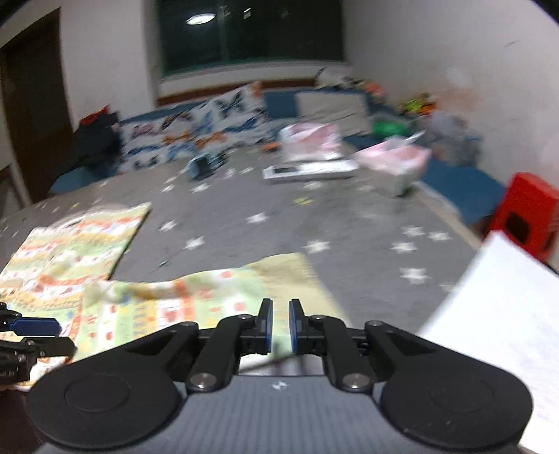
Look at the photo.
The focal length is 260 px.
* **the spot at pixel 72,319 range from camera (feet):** 0.6
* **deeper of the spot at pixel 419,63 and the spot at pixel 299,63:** spot at pixel 299,63
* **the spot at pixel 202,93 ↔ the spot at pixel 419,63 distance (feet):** 6.2
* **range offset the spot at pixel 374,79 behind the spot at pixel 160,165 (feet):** 5.0
